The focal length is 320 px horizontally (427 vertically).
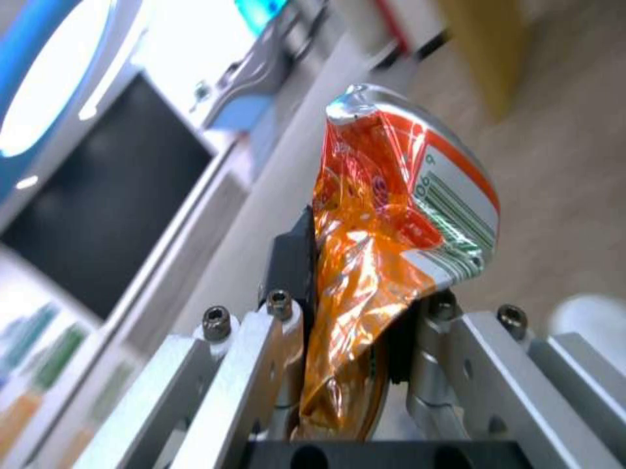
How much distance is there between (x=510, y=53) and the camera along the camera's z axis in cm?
88.4

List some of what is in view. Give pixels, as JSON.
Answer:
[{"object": "crumpled foil wrapper", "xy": [391, 215]}]
